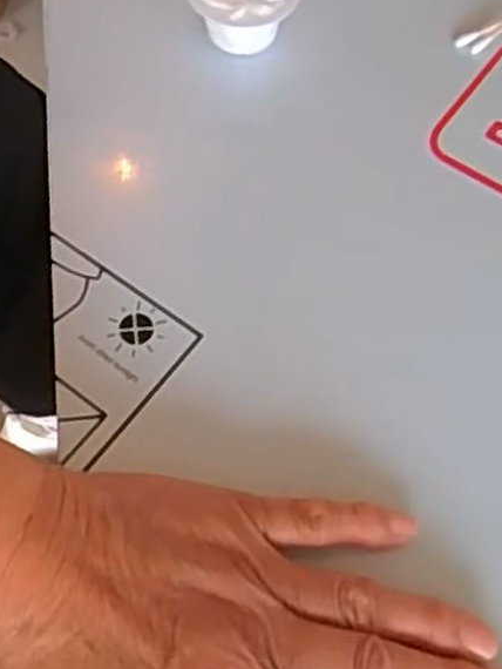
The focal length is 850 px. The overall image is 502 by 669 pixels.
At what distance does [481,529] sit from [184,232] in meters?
0.168

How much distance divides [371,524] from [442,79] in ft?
0.738

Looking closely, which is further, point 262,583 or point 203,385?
point 203,385

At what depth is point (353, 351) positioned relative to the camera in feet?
1.143

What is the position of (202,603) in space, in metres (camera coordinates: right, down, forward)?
(-0.015, 0.082, 0.272)

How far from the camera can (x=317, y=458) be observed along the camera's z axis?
0.320 meters

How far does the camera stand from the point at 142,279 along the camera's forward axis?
1.176 feet

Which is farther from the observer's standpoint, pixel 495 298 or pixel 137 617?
pixel 495 298

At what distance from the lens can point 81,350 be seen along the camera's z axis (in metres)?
0.341

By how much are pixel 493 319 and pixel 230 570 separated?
0.153 m

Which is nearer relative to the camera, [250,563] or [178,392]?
[250,563]

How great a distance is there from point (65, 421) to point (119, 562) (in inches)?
2.95

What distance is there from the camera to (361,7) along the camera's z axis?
433mm

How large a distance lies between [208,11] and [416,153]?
0.387ft

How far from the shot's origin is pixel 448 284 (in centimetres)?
36.2

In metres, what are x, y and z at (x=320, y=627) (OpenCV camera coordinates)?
(0.022, 0.091, 0.280)

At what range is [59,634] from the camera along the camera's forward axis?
0.843 ft

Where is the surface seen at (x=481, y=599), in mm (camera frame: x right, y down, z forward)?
(78, 89, 304)

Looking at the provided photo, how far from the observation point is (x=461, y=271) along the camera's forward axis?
364 mm

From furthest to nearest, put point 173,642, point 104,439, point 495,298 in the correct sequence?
1. point 495,298
2. point 104,439
3. point 173,642

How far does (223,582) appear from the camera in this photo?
0.278 metres

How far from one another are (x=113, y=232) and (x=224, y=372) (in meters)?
0.082

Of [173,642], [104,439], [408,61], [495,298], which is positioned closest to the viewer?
[173,642]
